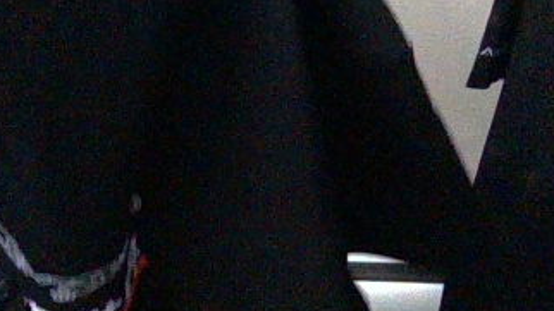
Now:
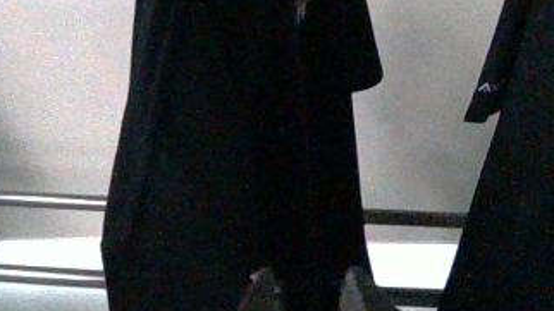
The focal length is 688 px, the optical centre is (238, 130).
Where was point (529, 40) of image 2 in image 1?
[532, 3]
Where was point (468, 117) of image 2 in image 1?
[471, 83]
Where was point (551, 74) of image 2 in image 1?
out of view
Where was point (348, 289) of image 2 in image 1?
on the gripper
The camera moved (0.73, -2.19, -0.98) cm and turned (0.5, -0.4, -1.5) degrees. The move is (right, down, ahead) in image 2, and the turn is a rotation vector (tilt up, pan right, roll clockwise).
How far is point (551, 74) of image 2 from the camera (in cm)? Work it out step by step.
Same point in image 1: out of view, so can't triangulate
Depth by eye ≈ 65.8 cm
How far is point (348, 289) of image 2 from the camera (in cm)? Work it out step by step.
Same point in image 1: it moves with the camera, so can't triangulate
Depth by eye ≈ 9.3 cm
